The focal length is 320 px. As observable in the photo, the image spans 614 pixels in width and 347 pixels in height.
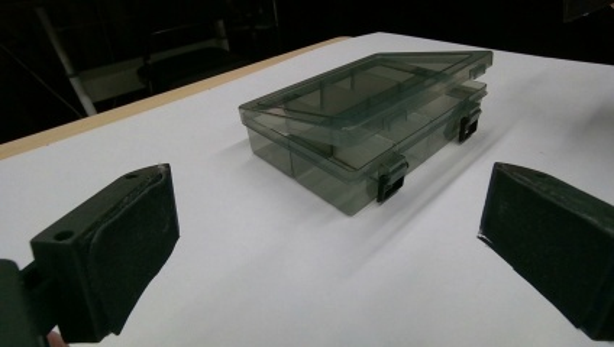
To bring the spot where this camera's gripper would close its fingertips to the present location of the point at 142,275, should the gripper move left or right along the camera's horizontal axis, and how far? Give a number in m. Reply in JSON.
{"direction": "left", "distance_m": 0.048}

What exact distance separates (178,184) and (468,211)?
231 mm

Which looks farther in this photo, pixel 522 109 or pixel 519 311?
pixel 522 109

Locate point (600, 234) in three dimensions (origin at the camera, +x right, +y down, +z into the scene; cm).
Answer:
(5.7, 1.2, 6.1)

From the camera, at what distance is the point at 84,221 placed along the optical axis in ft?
0.201

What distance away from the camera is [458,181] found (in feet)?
0.820

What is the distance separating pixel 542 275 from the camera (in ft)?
0.240

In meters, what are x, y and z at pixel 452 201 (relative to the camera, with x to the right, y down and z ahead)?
(0.108, 0.021, 0.232)

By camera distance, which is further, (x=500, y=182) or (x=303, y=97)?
(x=303, y=97)

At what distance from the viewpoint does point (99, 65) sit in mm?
1463

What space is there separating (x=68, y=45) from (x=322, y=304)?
1.742m

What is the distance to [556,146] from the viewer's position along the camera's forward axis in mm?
280

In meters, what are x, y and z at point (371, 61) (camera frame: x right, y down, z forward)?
(0.074, -0.130, 0.362)

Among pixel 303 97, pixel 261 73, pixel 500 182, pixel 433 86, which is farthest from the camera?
pixel 261 73

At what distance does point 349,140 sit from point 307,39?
1270 millimetres

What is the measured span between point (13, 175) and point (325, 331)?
12.84 inches

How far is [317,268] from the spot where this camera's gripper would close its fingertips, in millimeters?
94

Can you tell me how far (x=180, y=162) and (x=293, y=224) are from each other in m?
0.139

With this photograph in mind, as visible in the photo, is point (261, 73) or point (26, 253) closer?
point (26, 253)

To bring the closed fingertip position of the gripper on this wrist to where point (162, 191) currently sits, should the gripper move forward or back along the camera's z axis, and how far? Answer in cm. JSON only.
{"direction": "back", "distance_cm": 3.1}

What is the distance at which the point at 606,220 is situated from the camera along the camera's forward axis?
63 millimetres

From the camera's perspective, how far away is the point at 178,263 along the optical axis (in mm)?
201

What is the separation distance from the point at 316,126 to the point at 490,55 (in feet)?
0.602

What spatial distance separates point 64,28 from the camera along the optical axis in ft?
4.471

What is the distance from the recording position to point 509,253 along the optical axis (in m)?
0.083

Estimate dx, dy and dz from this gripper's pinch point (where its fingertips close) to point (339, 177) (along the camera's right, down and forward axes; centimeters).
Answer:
(1.2, -0.5, 9.2)

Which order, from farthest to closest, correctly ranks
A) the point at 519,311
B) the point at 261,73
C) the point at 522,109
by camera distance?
the point at 261,73
the point at 522,109
the point at 519,311
